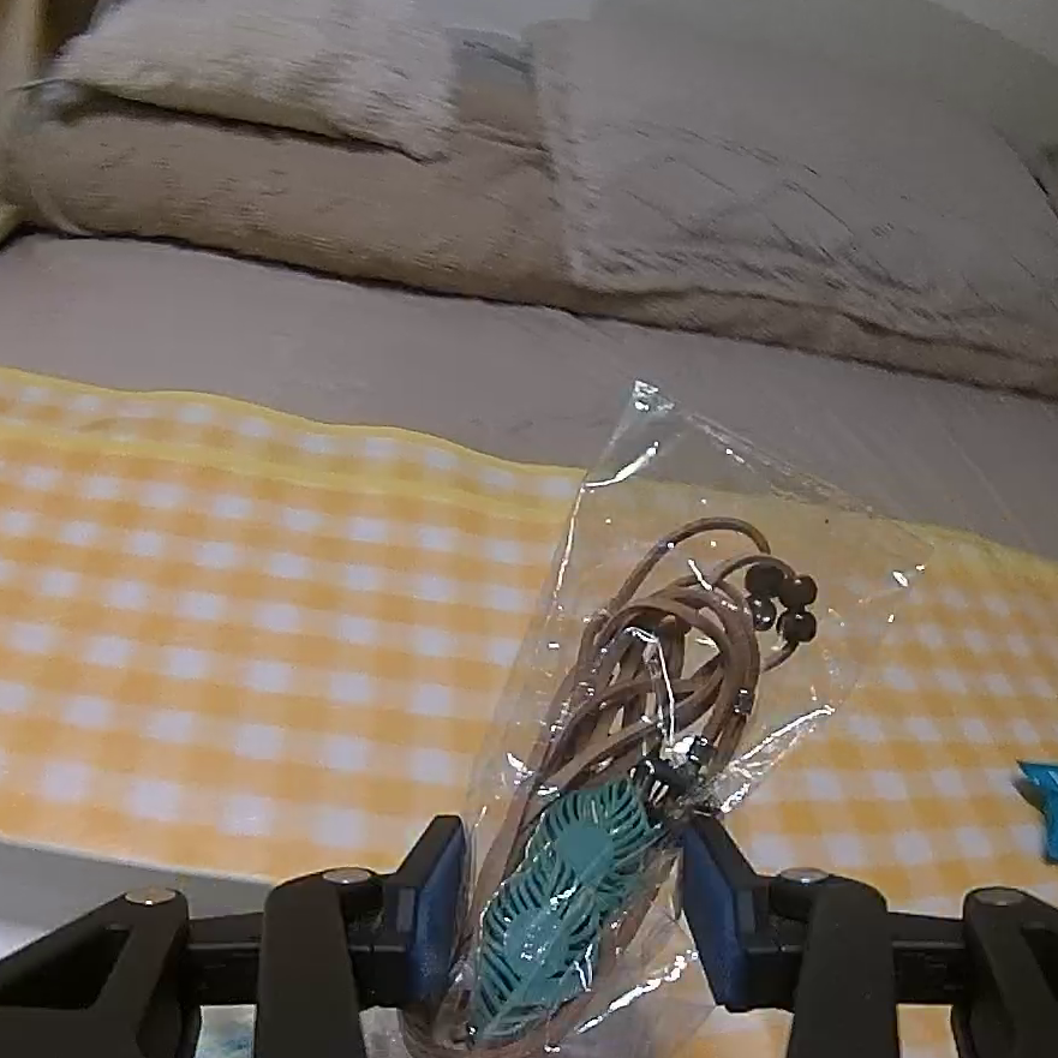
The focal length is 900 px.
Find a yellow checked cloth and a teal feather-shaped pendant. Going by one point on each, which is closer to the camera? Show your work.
Yellow checked cloth: pixel (161, 627), depth ≈ 39.4 cm
Teal feather-shaped pendant: pixel (542, 926), depth ≈ 12.9 cm
Comparison: 12.9 < 39.4
Answer: teal feather-shaped pendant
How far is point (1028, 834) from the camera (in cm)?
43.7
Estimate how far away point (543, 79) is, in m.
0.83
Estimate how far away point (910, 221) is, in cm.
86.1
